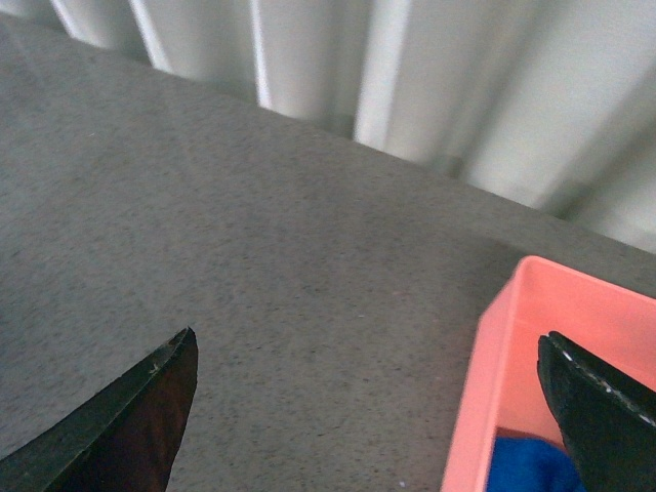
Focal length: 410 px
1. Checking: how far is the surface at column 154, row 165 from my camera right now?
Approximately 48.6 centimeters
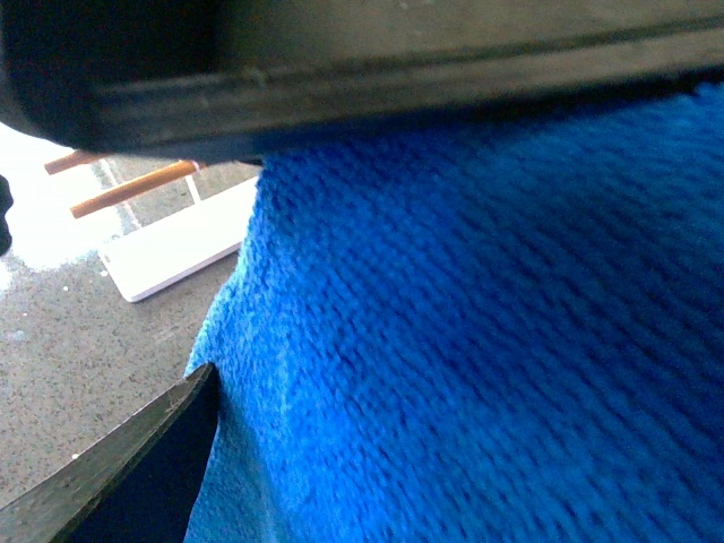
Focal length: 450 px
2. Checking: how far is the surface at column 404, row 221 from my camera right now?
Approximately 6.3 centimeters
